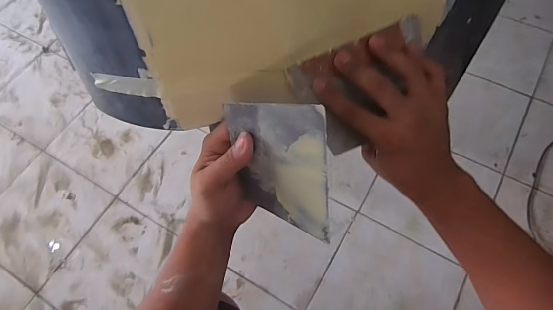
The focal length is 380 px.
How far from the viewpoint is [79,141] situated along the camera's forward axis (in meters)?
1.136

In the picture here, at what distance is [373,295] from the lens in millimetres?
912

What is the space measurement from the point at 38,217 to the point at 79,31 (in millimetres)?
903

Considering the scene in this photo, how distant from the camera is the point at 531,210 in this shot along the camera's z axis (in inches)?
39.70

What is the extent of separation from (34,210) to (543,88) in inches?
61.73

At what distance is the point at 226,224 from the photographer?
0.375m

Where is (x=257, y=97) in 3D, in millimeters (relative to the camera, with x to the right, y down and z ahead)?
(-17, -53, 350)

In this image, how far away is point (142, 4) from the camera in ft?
0.879

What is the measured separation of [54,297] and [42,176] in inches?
13.76

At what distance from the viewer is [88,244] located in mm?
980

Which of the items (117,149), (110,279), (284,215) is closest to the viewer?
(284,215)

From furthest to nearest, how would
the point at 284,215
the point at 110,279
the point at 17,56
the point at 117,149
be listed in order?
the point at 17,56, the point at 117,149, the point at 110,279, the point at 284,215

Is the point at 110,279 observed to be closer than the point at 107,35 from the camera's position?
No

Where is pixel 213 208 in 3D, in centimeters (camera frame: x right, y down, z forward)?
(-5.8, 4.9, 34.6)

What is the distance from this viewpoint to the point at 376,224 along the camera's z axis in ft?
3.236

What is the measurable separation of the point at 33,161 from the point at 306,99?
3.440 ft

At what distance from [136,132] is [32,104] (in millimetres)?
361

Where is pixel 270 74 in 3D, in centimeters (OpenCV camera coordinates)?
(-0.6, -7.4, 34.4)

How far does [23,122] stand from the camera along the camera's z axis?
3.817 ft

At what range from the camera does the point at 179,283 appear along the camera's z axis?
38.0cm

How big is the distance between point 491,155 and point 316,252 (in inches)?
23.07

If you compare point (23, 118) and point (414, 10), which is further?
point (23, 118)
